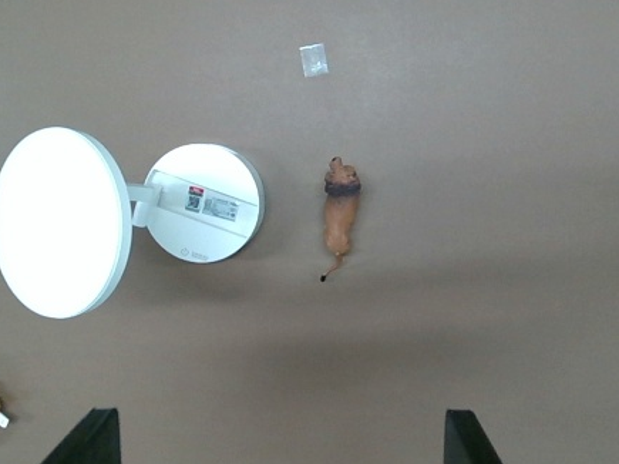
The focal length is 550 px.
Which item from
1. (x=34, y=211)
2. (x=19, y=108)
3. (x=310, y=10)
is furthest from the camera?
(x=19, y=108)

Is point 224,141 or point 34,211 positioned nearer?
point 34,211

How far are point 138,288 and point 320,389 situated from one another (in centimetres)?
22.2

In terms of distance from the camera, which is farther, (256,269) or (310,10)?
(256,269)

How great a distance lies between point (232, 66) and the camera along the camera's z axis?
1.812ft

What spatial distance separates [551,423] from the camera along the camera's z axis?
576 mm

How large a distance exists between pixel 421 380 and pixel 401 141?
0.819 ft

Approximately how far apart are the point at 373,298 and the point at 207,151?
0.736 ft

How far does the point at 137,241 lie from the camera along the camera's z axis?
586 mm

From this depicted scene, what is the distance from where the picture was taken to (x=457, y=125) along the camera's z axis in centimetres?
54.3

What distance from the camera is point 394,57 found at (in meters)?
0.54

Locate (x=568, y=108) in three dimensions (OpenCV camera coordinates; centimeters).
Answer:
(25.5, -12.1, 53.2)

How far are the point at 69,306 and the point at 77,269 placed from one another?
24 millimetres

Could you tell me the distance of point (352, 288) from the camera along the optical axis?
0.57 m

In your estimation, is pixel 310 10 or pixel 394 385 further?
pixel 394 385

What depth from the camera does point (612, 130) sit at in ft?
1.74

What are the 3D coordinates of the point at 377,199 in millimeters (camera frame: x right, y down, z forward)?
(70, -33, 560)

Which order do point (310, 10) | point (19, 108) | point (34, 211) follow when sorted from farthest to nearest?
point (19, 108), point (310, 10), point (34, 211)

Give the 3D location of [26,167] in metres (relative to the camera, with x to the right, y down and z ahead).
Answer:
(-0.177, -0.041, 0.346)

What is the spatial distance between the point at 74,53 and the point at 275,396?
415mm

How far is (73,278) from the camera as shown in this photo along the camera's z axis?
0.33 meters

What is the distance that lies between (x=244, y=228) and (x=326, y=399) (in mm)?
204

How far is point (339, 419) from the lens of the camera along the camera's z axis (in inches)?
23.37
